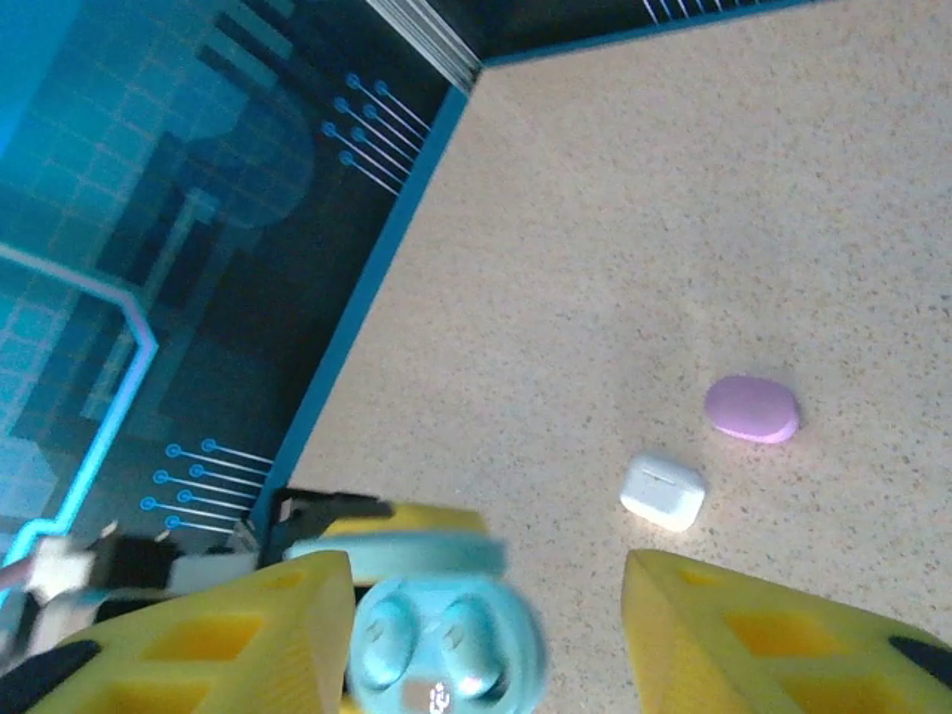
Ignoring sideways offset, the white case located at x=662, y=493 is ahead of the fingertips along the gripper's axis by 25.9 cm.
Measured at the fingertips, my distance to the pink case located at x=751, y=409 is 34.4 cm.
I need to move sideways to line up with the white case located at x=662, y=493, and the move is 12.7 cm to the right.
